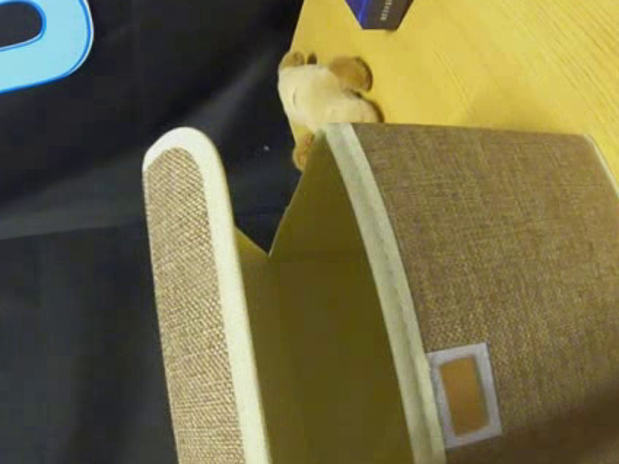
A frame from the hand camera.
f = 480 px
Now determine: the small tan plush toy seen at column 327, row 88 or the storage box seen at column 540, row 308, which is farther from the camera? The small tan plush toy.
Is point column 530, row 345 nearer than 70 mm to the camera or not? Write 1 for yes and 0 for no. 0
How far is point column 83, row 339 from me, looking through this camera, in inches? 39.4 in.
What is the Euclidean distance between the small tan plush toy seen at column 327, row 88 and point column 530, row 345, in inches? 18.5 in.
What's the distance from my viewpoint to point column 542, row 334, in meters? 0.182 m.
